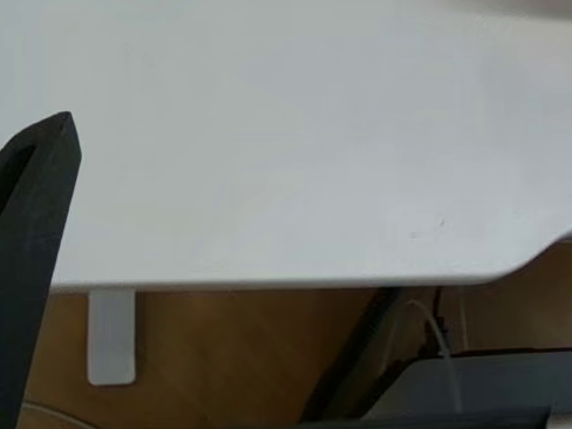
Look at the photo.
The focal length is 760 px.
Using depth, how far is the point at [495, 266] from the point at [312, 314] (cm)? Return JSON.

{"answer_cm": 68.4}

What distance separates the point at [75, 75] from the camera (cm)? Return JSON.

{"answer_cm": 38.6}

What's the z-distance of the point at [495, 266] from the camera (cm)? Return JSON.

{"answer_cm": 38.1}

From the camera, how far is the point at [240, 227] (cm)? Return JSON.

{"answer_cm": 37.2}

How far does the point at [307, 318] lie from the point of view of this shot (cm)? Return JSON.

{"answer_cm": 105.1}

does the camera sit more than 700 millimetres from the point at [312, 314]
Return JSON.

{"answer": true}

